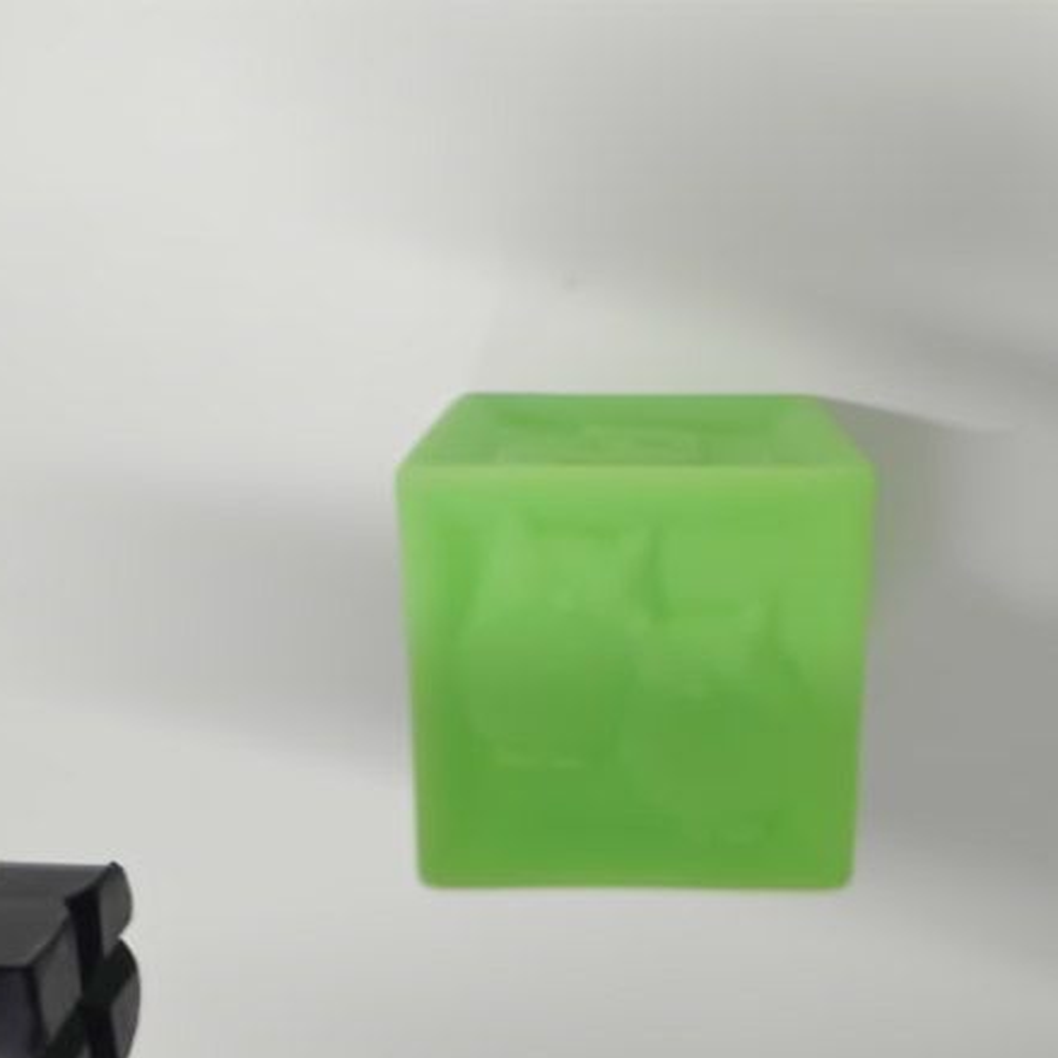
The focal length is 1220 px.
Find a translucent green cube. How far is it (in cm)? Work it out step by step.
Pixel: (637, 572)
Endpoints: (410, 641), (863, 641)
Span in the image = 863 - 410 = 453 px
Actual span ≈ 5.2 cm
Depth = focal length × actual span / span in the image = 1220 × 5.2 / 453 = 14.0 cm
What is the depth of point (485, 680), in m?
0.140
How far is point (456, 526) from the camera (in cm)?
13.5
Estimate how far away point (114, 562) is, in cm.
19.2
